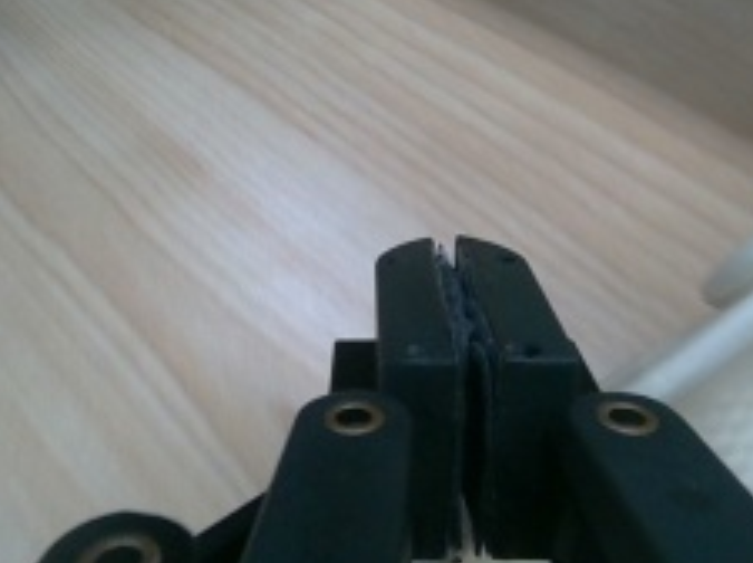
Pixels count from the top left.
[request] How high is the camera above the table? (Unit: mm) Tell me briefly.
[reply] It's 148 millimeters up.
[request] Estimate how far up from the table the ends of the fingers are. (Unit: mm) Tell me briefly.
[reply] The drop is 49 millimeters.
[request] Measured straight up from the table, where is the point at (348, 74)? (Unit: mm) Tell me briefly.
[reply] Its height is 0 millimeters.
